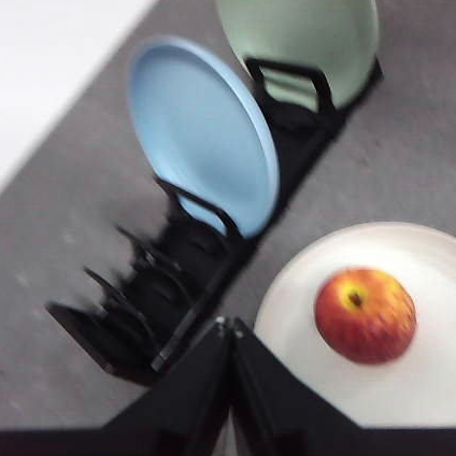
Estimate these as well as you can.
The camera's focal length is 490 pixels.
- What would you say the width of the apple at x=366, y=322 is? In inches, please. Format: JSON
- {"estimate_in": 2.8}
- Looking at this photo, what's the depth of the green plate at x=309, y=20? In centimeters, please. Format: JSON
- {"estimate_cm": 48.9}
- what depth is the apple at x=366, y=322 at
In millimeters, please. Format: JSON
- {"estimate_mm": 345}
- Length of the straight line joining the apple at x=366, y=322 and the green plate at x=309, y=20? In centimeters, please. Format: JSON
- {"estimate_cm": 31.2}
